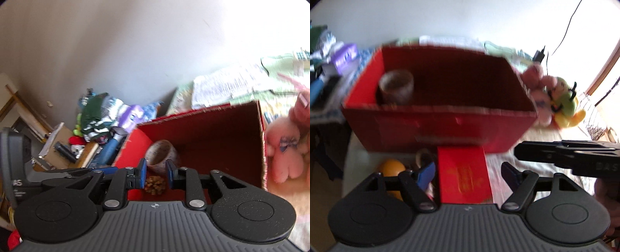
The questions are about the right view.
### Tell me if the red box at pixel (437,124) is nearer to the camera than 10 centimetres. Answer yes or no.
No.

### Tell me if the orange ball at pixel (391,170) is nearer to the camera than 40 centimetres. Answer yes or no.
Yes.

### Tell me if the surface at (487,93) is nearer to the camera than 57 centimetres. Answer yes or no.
Yes.

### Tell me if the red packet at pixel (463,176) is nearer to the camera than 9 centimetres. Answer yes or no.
No.

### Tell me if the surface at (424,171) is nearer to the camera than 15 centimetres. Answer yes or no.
Yes.

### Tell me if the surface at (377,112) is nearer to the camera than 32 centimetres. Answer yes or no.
Yes.

